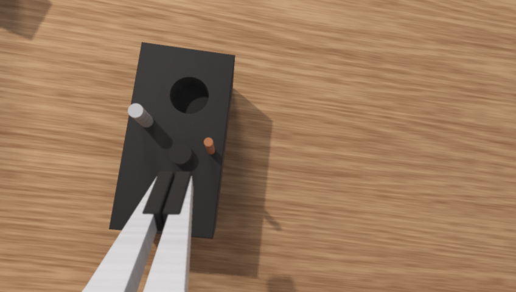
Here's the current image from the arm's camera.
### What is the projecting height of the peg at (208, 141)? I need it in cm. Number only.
3

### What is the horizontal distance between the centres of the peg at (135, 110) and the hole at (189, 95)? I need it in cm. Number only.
3

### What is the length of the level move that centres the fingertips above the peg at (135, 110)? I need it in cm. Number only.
5

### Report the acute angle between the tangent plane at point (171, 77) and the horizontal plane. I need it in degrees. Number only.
0

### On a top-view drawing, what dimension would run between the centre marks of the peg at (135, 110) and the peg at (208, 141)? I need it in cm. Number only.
4

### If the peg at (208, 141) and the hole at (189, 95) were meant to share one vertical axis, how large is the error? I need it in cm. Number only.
4

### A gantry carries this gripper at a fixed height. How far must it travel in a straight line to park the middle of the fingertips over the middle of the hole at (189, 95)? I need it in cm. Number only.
6

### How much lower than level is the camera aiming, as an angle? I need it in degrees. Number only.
79

